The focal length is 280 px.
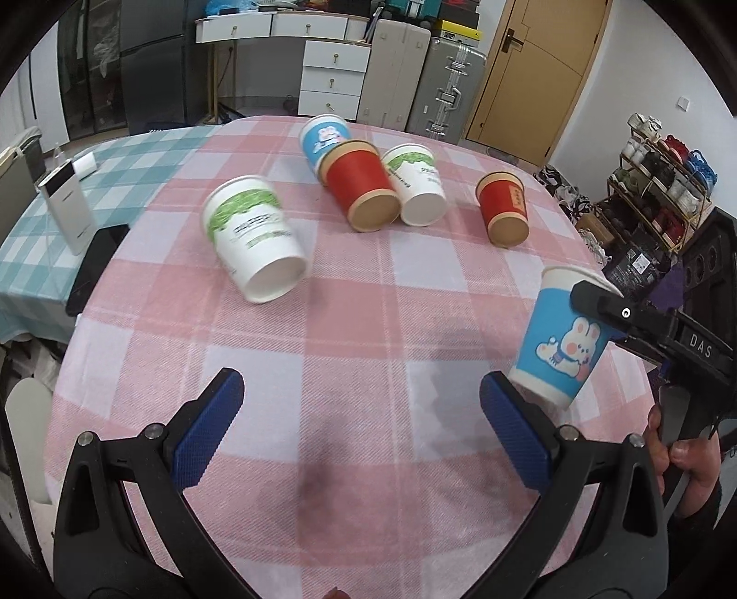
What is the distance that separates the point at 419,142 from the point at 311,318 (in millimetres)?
447

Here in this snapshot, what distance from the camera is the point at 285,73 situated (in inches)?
59.92

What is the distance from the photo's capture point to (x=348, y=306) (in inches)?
9.08

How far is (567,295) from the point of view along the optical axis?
144 mm

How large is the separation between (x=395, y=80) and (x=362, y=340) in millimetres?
1602

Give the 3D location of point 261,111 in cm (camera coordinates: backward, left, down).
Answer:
(-160.2, 69.1, -124.0)

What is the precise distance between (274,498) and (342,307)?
153 millimetres

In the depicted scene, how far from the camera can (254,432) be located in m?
0.156

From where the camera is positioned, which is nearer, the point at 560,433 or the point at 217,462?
the point at 560,433

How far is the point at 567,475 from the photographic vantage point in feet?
0.152

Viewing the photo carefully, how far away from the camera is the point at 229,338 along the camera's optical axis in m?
0.192

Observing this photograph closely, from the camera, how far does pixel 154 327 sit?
7.12 inches

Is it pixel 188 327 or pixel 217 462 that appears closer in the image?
pixel 217 462

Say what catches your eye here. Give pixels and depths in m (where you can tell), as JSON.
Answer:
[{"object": "small red cup", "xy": [502, 208], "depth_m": 0.298}, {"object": "blue cup", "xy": [323, 138], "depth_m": 0.303}, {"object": "white power bank", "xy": [65, 208]}, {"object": "black phone", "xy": [95, 267]}, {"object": "green-white cup", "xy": [254, 240], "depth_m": 0.182}]

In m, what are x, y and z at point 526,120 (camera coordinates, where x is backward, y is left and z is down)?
(-1.810, -1.420, -1.464)

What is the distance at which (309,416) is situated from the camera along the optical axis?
0.171 m

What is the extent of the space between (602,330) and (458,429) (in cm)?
12.3

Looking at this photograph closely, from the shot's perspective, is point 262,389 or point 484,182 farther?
point 484,182
